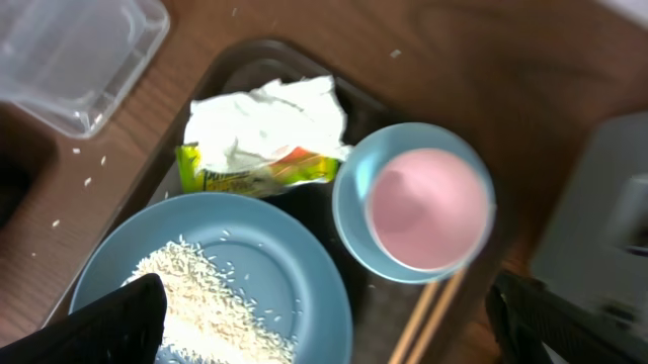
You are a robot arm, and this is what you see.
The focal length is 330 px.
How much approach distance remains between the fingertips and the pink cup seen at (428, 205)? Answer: 11.9 centimeters
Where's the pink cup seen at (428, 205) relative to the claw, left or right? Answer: right
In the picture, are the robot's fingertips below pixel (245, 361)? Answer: no
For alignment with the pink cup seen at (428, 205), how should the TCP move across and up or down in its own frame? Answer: right: 7.0 centimeters and down: 3.4 centimeters
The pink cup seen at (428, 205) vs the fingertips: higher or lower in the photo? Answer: higher
